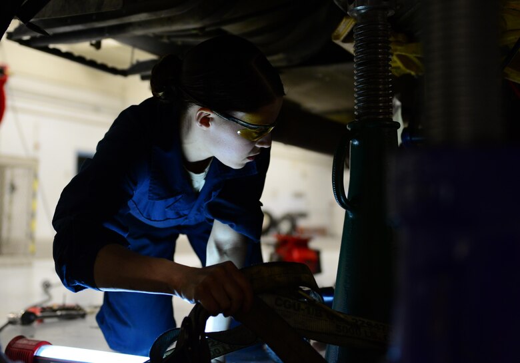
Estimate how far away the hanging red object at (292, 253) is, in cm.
346.5
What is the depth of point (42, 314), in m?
2.014
